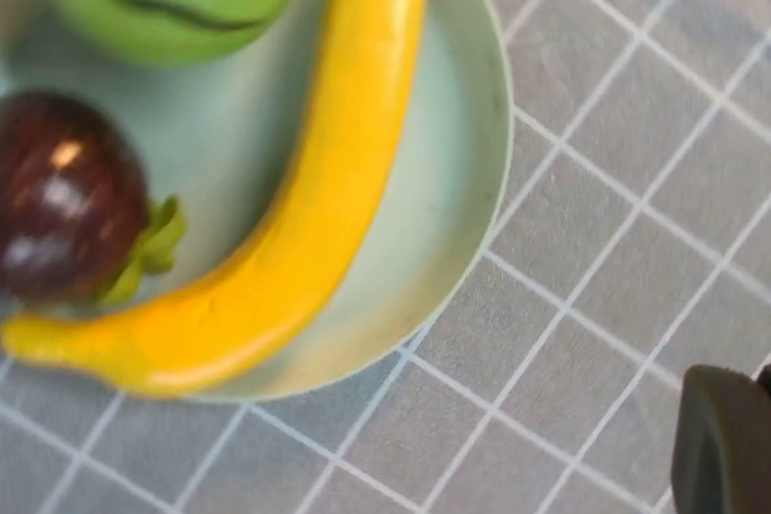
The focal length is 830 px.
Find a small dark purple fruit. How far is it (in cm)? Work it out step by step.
Position in the image: (74, 205)
Opposite edges: (74, 100), (74, 297)
Apparent size = 297 − 100 = 197 px
Physical size ≈ 5.8 cm
Depth = focal length × physical size / apparent size = 830 × 5.8 / 197 = 24.4 cm
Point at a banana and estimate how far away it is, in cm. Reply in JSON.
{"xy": [196, 336], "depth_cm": 26.0}
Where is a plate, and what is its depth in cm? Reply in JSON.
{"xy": [211, 127], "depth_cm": 28.7}
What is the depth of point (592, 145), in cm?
30.0
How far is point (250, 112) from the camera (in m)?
0.287
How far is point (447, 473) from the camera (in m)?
0.314
